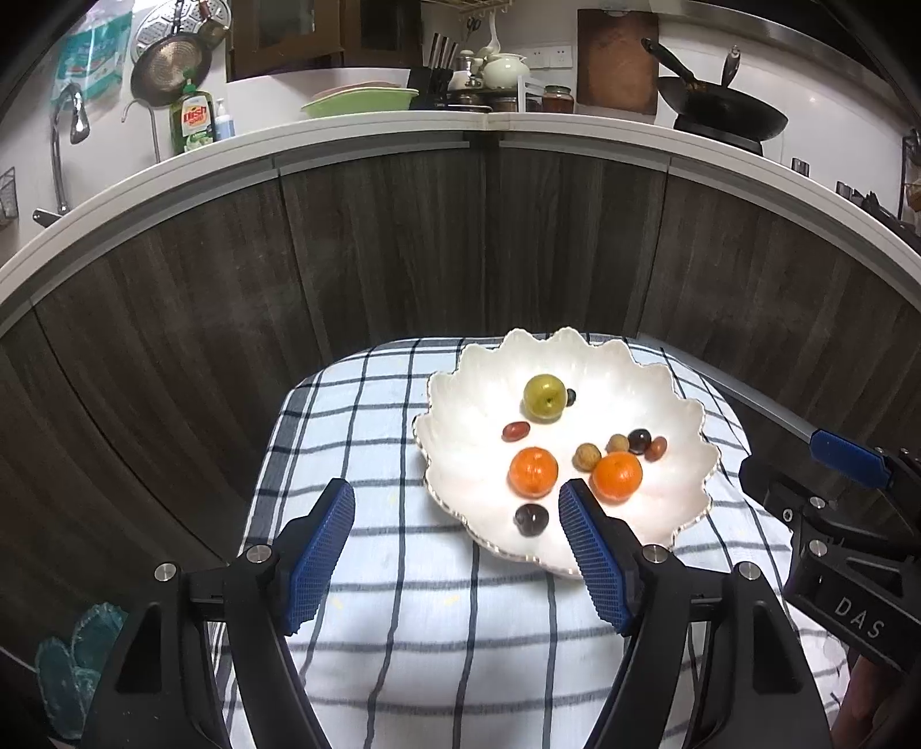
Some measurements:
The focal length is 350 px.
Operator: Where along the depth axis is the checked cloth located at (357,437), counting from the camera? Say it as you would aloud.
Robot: Thirty-seven centimetres
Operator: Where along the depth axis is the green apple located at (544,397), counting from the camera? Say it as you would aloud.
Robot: Thirty-six centimetres
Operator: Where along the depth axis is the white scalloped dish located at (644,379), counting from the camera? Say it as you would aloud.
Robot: Thirty-six centimetres
